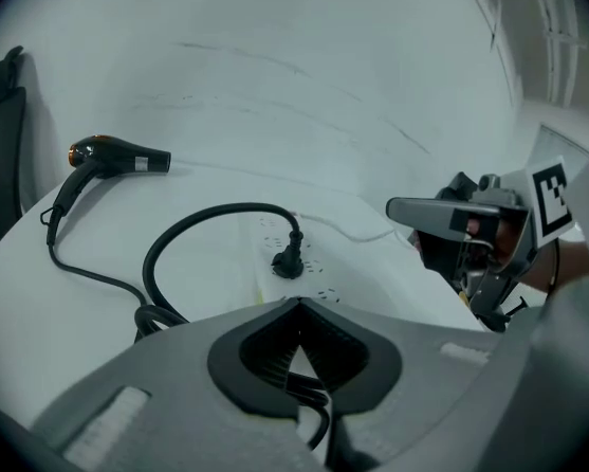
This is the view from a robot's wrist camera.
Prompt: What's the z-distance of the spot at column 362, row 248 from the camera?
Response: 31.7 cm

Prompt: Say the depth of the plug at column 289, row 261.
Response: 16.8 cm

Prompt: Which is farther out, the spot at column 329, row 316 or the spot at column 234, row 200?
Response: The spot at column 234, row 200

